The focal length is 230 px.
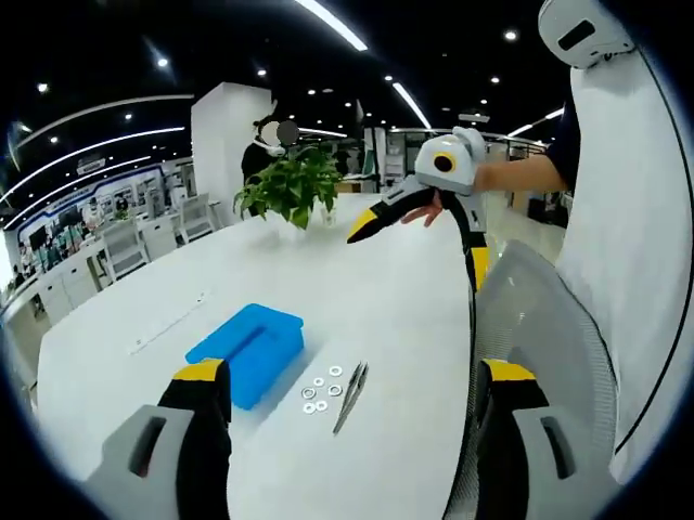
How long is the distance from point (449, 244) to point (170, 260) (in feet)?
3.929

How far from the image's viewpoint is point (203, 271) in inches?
24.99

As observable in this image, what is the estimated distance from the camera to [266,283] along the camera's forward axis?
58.5 centimetres

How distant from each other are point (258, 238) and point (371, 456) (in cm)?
97.9

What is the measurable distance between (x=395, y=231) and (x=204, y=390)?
3.755 feet

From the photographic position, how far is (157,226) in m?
1.826

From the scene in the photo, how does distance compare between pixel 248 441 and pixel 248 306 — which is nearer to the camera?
pixel 248 441

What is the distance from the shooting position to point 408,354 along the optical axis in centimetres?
35.0

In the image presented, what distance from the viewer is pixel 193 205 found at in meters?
2.262

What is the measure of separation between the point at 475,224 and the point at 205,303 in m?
0.564

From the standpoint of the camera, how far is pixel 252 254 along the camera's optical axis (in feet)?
2.638

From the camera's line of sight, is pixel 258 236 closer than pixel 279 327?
No

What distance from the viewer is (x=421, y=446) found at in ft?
0.629

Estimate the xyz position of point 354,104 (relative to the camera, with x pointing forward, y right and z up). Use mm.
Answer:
(3842, 45, 3144)

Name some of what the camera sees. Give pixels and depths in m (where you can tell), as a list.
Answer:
- container (247, 345): 0.353 m
- grey mesh chair (542, 326)

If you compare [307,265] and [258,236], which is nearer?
[307,265]

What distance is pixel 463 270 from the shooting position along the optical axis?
0.688m

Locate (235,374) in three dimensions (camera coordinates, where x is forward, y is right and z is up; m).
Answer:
(0.287, -0.177, -0.174)
